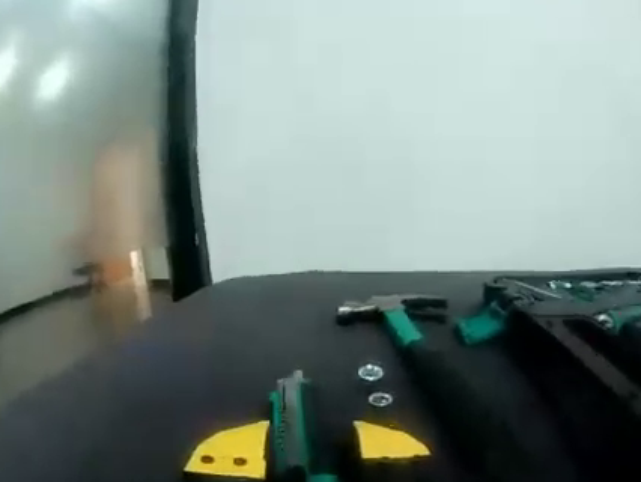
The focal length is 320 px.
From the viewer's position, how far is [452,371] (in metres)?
0.191

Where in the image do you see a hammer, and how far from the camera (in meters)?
[390,315], 0.276 meters

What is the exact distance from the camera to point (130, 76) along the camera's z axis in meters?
0.417

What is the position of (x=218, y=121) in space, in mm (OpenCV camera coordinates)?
(-181, -223, 534)

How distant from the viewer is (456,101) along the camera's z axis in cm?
47.0

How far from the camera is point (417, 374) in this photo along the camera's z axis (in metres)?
0.192

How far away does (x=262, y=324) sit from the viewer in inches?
11.67

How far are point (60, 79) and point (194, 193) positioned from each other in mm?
319

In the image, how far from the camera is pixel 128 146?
43.3 cm

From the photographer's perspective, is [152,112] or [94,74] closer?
[94,74]

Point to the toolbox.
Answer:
(625, 341)

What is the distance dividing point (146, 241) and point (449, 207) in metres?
0.505

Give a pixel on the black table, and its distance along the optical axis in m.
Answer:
(83, 433), 0.123 m

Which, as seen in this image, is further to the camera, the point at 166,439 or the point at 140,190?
the point at 140,190

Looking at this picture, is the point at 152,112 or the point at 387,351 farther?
the point at 152,112

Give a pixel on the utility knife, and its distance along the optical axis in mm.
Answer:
(295, 440), 103 mm

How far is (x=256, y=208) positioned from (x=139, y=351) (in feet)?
1.131

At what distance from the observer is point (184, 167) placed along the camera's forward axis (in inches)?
20.73

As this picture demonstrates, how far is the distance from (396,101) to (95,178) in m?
0.480

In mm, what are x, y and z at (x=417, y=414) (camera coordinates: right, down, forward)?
(55, 93, 149)

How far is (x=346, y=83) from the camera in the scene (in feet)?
1.624
